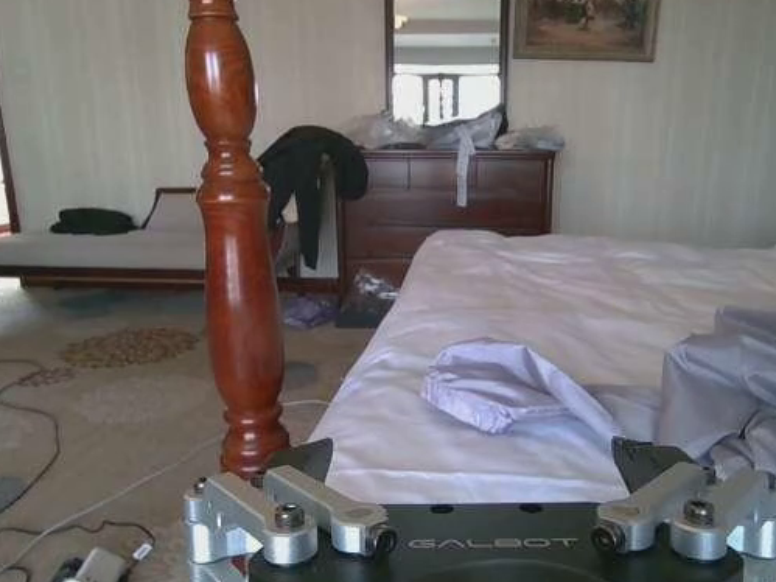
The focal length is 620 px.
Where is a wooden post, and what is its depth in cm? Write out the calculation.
Pixel: (232, 196)
Edge pixels: (200, 205), (268, 199)
Size in the image = sqrt((268 - 200)^2 + (205 - 199)^2) = 68 px
True size ≈ 8.1 cm
Distance = focal length * true size / size in the image = 620 * 8.1 / 68 = 73.9 cm
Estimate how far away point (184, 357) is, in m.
2.69
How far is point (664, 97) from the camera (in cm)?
359.0
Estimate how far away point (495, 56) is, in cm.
352.8
